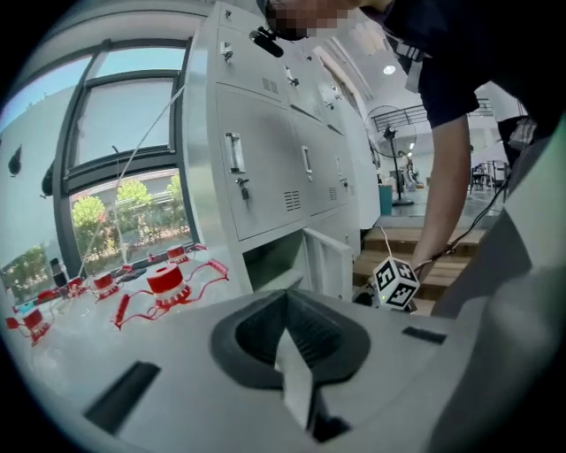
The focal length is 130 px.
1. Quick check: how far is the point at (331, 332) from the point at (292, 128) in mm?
The distance is about 607 millimetres.
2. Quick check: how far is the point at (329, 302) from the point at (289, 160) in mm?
The distance is about 464 millimetres.
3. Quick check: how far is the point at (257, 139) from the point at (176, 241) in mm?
The distance is about 821 millimetres.
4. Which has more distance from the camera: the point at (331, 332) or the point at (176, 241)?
Looks like the point at (176, 241).
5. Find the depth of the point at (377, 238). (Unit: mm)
The depth is 1146 millimetres.
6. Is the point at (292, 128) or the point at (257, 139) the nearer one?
The point at (257, 139) is closest.
